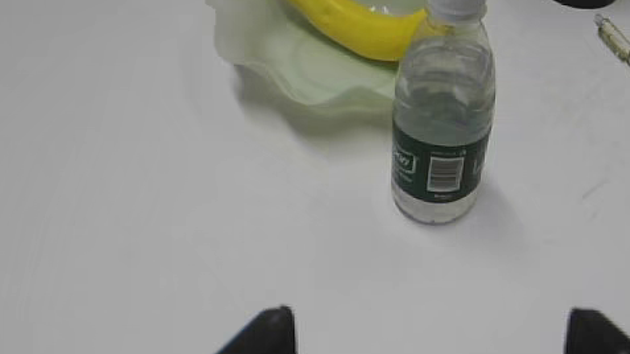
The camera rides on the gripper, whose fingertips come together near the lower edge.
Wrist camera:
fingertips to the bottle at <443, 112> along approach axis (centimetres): 25.0
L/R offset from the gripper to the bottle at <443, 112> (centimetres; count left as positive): -1.3
